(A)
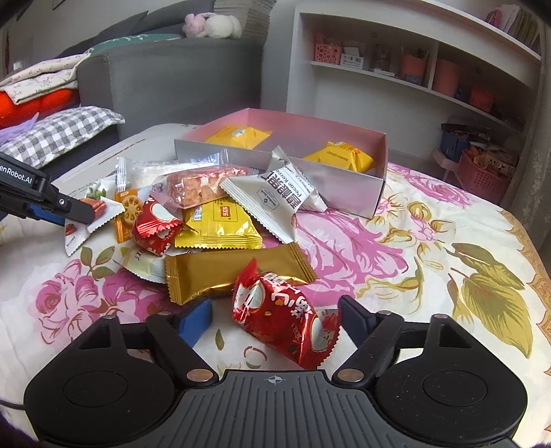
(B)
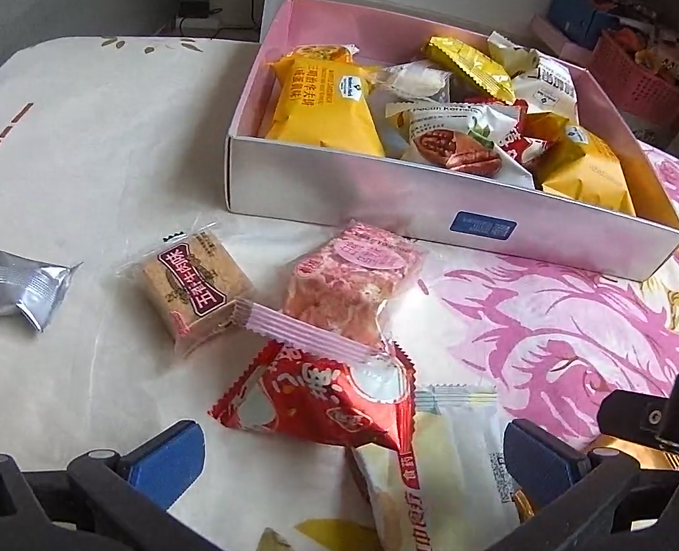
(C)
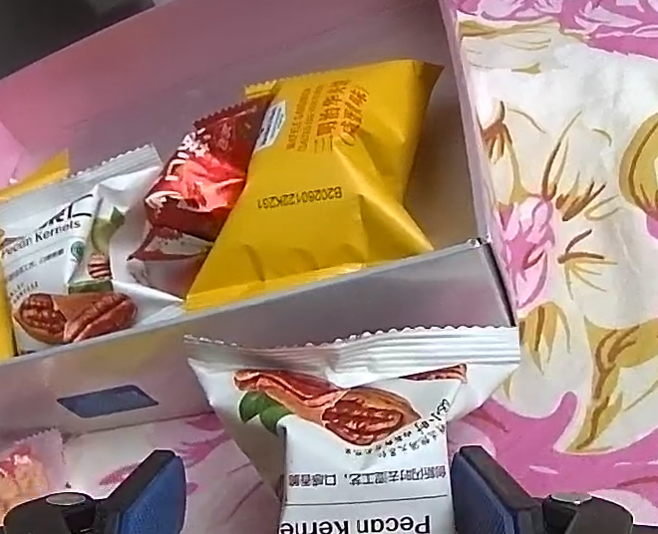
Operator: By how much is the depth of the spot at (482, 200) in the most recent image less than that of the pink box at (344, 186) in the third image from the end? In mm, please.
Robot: 66
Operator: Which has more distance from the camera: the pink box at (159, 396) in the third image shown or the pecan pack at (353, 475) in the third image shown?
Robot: pink box
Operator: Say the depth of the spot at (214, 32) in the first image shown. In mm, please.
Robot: 667
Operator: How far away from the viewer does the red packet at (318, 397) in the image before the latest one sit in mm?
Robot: 148
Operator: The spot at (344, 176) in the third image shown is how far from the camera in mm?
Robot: 203
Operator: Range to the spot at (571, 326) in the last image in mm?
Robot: 200
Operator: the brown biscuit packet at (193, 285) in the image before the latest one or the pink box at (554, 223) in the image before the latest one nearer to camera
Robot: brown biscuit packet
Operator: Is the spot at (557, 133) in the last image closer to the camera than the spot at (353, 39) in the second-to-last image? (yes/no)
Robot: yes
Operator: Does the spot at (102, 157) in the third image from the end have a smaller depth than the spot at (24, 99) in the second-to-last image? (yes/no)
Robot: no
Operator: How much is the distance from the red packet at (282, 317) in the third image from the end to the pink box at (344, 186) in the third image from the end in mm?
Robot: 166
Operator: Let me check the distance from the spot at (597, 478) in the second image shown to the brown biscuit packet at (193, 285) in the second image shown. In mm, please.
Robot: 153
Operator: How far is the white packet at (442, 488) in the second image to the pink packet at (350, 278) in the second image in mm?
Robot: 80
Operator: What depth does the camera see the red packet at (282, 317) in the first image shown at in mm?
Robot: 118
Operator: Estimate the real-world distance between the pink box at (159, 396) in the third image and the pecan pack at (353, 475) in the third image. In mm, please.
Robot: 110
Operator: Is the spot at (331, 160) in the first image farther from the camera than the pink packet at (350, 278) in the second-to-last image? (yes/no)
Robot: yes
